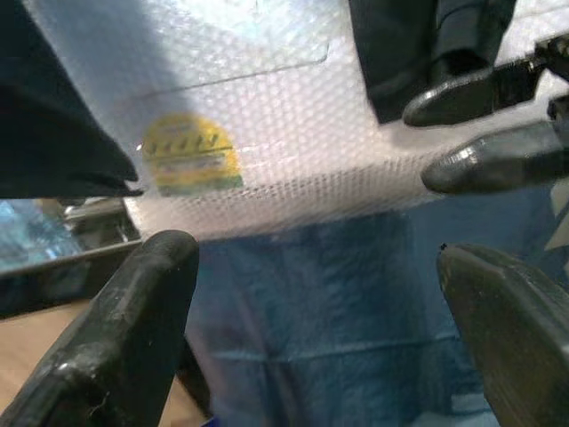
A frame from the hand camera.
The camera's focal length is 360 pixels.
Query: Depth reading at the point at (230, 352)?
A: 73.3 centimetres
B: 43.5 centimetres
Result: B
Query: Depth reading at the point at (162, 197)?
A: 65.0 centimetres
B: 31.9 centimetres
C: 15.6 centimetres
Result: B
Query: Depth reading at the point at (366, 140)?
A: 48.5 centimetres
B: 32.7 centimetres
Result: B
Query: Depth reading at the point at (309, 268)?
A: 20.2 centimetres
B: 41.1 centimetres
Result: B
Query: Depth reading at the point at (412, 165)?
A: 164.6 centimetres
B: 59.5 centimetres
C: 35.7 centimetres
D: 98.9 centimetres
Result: C
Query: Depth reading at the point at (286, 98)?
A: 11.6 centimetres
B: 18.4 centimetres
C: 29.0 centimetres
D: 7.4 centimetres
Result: C
